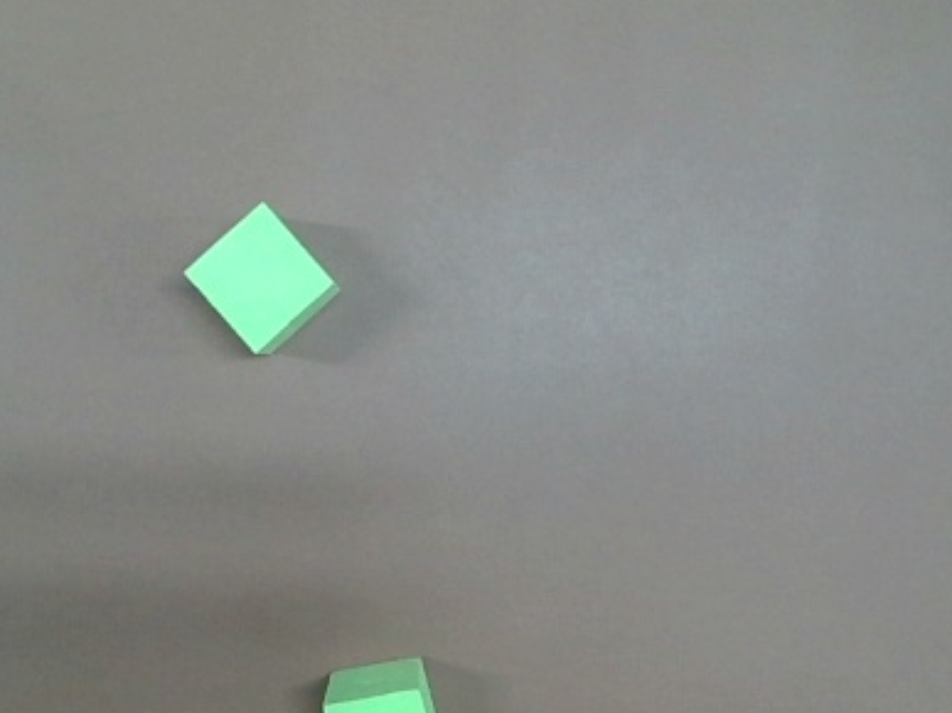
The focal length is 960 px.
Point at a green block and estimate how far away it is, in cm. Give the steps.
Pixel: (257, 276)
Endpoints: (222, 236), (302, 326)
Span in pixels = sqrt((302 - 222)^2 + (326 - 236)^2) = 120 px
Physical span ≈ 6.6 cm
Depth = focal length * physical span / span in pixels = 960 * 6.6 / 120 = 52.8 cm
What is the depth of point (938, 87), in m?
0.588
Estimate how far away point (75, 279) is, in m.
0.589
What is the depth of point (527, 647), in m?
0.624
